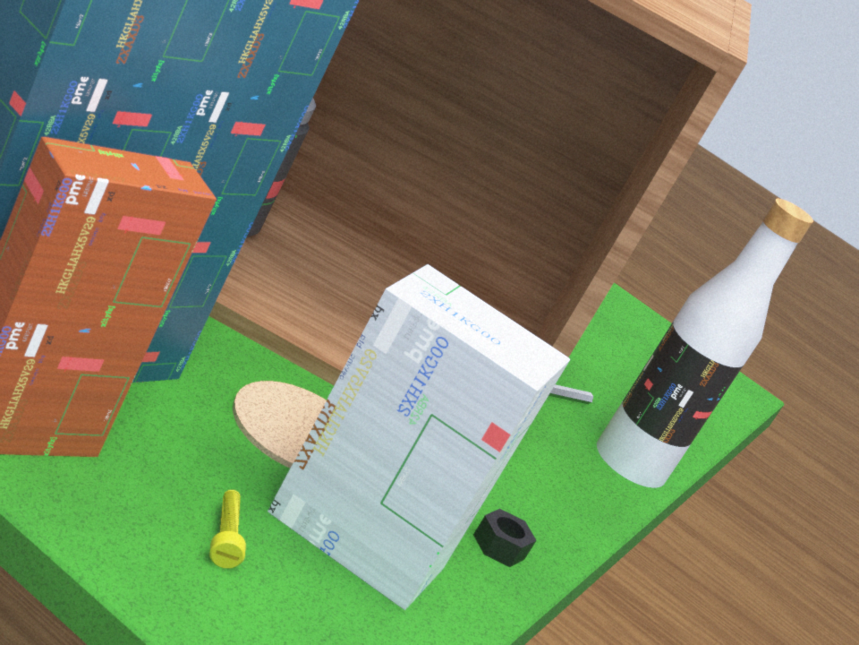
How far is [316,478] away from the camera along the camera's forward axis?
2.852ft

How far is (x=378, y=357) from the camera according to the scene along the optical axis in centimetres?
83.4

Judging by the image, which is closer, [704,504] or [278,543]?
[278,543]

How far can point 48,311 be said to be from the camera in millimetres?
775

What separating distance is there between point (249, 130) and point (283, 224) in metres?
0.339

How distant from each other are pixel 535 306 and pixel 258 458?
1.179 ft

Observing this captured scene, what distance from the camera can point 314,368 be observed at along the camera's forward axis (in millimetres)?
1047

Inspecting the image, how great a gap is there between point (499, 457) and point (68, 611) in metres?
0.241

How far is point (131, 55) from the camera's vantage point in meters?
0.770

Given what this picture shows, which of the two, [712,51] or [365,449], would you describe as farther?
[712,51]

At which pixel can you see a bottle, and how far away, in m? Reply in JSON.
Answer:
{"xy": [700, 355], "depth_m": 1.089}

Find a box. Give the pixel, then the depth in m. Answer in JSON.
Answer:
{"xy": [87, 288], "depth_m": 0.778}

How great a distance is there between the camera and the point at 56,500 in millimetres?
809

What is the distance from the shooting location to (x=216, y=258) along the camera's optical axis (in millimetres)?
913

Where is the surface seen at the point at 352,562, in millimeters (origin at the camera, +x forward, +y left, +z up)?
(874, 44, -137)

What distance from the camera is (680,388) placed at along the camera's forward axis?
1.101 metres

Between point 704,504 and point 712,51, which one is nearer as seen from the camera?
point 712,51

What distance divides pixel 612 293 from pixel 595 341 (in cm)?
12.7

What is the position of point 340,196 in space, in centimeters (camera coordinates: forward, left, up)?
(122.2, 7.1, 10.1)
